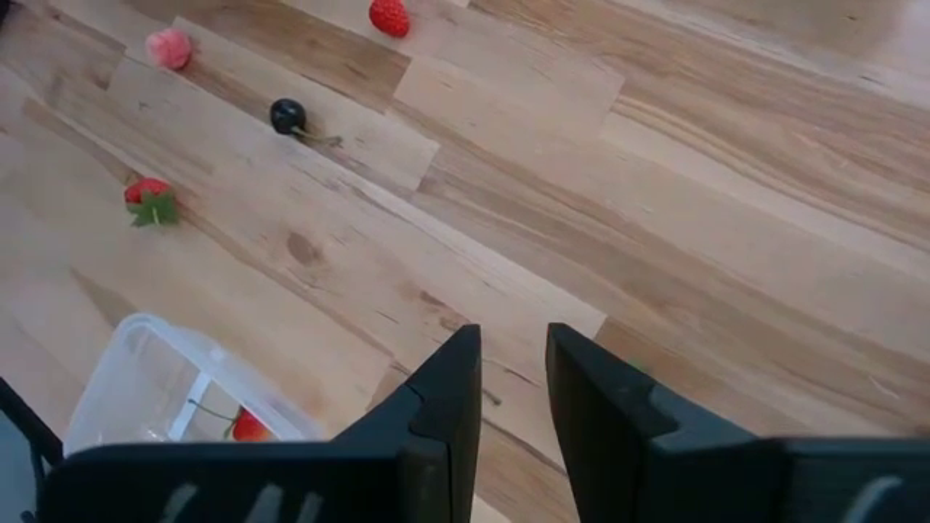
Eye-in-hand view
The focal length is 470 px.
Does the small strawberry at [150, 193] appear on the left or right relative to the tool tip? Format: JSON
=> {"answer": "left"}
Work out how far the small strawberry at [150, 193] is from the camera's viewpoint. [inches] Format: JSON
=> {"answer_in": 13.9}
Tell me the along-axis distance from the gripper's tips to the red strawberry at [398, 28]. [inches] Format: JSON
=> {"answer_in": 10.2}
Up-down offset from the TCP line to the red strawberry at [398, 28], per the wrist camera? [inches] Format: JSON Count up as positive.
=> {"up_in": 3.7}
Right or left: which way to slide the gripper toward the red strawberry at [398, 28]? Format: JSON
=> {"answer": "left"}
